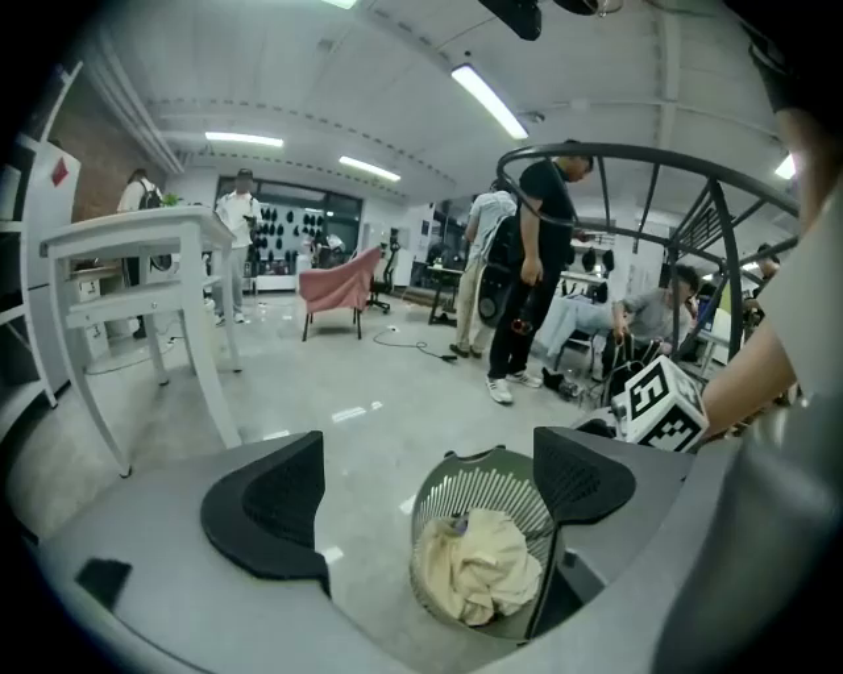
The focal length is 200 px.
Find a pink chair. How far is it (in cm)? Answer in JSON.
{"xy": [341, 285], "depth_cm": 160.4}
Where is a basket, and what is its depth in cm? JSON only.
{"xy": [453, 500], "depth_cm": 39.7}
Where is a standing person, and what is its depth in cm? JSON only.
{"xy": [535, 262], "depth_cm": 87.5}
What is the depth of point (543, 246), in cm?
91.9
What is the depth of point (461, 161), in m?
2.893
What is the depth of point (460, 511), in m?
0.416
